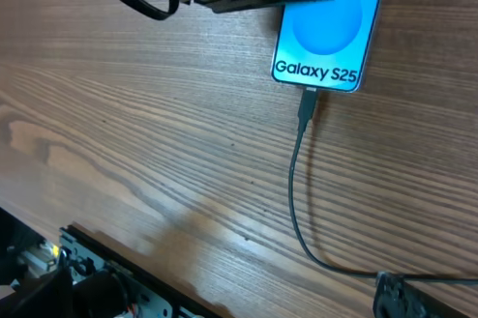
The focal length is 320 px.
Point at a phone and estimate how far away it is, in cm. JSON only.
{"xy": [327, 27], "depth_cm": 24.9}
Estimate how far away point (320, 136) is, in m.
0.27
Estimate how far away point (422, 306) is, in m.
0.07
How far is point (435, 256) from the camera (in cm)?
24.0
